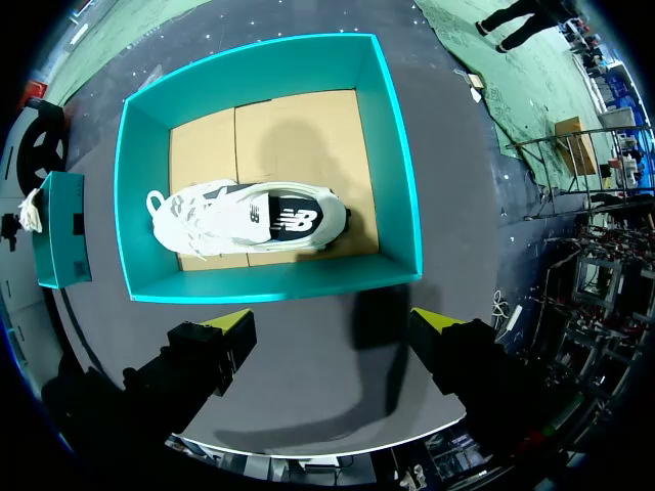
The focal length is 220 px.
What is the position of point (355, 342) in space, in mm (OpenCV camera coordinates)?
(47, 192, 358)

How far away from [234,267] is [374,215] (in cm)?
23.9

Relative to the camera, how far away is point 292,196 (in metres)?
0.28

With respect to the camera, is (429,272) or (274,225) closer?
(274,225)

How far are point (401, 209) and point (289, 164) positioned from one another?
190 millimetres

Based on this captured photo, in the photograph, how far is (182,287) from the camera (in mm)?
231

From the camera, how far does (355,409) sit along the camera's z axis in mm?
376

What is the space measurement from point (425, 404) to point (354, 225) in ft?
1.63

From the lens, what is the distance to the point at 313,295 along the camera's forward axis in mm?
203

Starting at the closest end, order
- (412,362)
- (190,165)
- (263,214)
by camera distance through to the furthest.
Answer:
1. (263,214)
2. (190,165)
3. (412,362)

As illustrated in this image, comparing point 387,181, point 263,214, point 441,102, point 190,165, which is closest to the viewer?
point 263,214

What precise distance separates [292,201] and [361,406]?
0.46 m

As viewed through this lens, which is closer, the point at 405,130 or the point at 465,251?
the point at 405,130

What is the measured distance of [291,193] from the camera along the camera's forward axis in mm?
264

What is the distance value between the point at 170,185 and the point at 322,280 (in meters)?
0.32

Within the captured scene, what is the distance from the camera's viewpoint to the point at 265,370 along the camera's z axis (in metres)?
0.35

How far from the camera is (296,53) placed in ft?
0.67

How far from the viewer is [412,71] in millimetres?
321

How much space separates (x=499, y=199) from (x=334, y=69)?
1490 millimetres

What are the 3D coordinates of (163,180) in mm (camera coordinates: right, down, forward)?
(-291, -97, 288)

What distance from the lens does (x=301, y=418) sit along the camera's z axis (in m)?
0.37

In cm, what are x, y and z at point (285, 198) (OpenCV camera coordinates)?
(-5.9, -4.9, 27.9)

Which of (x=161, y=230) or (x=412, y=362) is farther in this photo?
(x=412, y=362)
